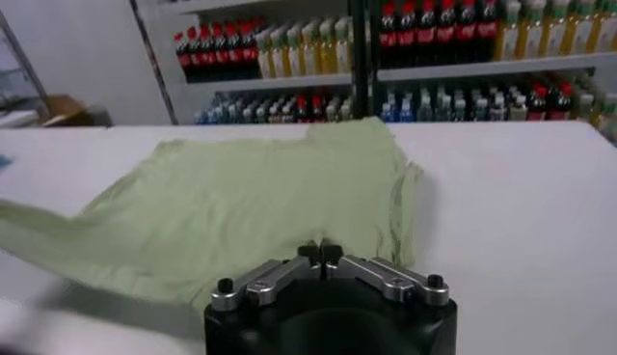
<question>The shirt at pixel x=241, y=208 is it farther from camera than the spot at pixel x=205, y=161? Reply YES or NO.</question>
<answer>NO</answer>
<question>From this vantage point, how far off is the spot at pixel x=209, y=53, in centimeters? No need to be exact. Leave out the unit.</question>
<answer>150</answer>
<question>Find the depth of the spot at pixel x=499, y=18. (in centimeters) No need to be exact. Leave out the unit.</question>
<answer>116</answer>
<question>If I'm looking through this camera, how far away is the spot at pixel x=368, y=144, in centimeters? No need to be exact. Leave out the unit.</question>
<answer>63</answer>
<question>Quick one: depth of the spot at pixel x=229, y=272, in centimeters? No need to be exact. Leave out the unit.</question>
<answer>40</answer>
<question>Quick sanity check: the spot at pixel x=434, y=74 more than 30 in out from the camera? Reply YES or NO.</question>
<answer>YES</answer>
